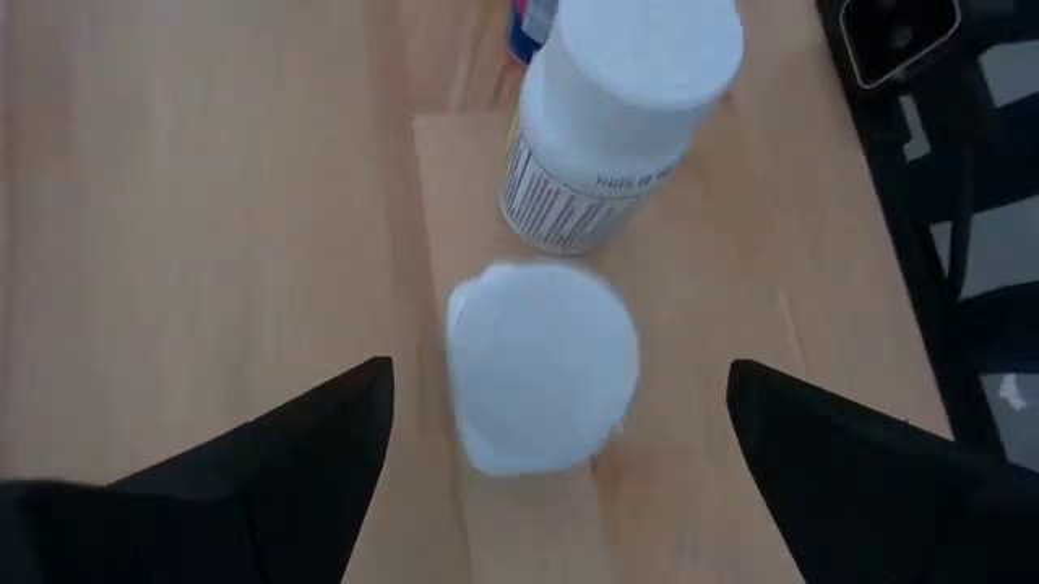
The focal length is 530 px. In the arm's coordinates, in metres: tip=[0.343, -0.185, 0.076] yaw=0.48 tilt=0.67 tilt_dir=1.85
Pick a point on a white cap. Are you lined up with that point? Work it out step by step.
White cap: at (543, 341)
Where the gripper would land if it went straight down: (571, 388)
Gap right in the picture ≈ -0.006 m
Gap up in the picture ≈ 0.010 m
Picture right, in the arm's axes = (cos(yaw), sin(yaw)) = (cos(0.48), sin(0.48)) = (0.887, 0.462)
Picture up, in the arm's axes = (-sin(yaw), cos(yaw)) = (-0.462, 0.887)
Move = gap right × picture right + gap up × picture up = -0.006 × (0.887, 0.462) + 0.010 × (-0.462, 0.887) = (-0.010, 0.006) m
Goal = tip + move = (0.343, -0.185) + (-0.010, 0.006) = (0.333, -0.179) m
Distance to move = √((-0.010)² + 0.006²) = 0.012 m
Lined up (within 0.02 m)? 0.012 < 0.02, so yes
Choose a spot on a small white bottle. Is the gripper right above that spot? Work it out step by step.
Small white bottle: at (633, 70)
Where the gripper would land if it went straight down: (571, 388)
Gap right in the picture ≈ 0.012 m
Gap up in the picture ≈ 0.069 m
Picture right, in the arm's axes = (cos(yaw), sin(yaw)) = (cos(0.48), sin(0.48)) = (0.887, 0.462)
Picture up, in the arm's axes = (-sin(yaw), cos(yaw)) = (-0.462, 0.887)
Move = gap right × picture right + gap up × picture up = 0.012 × (0.887, 0.462) + 0.069 × (-0.462, 0.887) = (-0.021, 0.067) m
Goal = tip + move = (0.343, -0.185) + (-0.021, 0.067) = (0.322, -0.118) m
Distance to move = √((-0.021)² + 0.067²) = 0.070 m
Lined up (within 0.02 m)? 0.070 ≥ 0.02, so no
